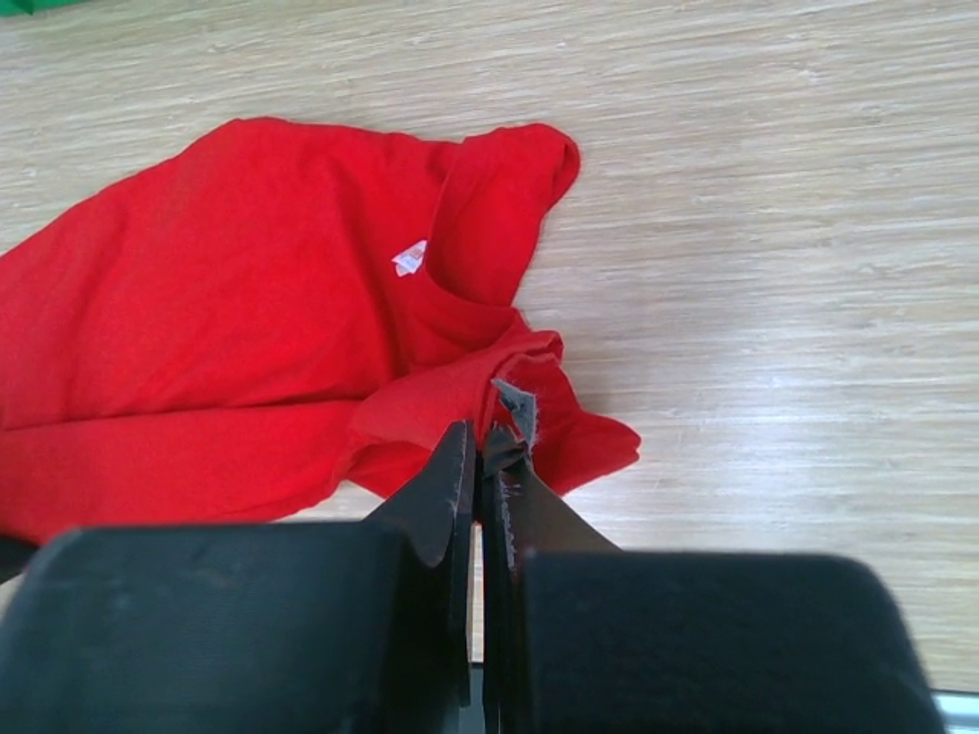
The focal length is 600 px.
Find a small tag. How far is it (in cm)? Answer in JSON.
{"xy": [409, 260], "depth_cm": 40.7}
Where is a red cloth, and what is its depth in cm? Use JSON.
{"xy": [219, 347], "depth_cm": 44.7}
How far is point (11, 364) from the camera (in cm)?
48.8
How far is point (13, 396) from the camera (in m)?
0.487
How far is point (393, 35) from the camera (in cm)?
41.9
